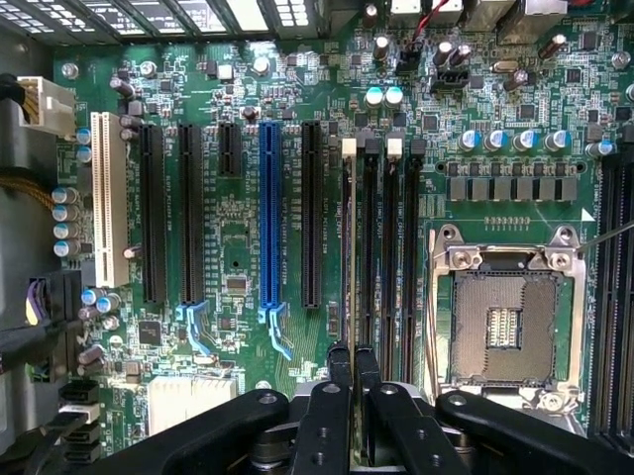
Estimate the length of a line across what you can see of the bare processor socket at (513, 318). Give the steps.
Physical size ≈ 7.6 cm
Edges: (428, 315), (582, 321)
Size in the image = √((582 − 428)² + (321 − 315)²) = 154 px
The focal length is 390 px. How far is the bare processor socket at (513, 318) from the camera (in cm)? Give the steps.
Depth = focal length × physical size ÷ size in the image = 390 × 7.6 ÷ 154 = 19.2 cm
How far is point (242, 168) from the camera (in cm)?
19.8
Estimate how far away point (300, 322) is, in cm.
20.1
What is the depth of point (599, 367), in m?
0.188
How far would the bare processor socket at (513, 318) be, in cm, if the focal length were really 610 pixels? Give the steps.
Depth = focal length × physical size ÷ size in the image = 610 × 7.6 ÷ 154 = 30.1 cm
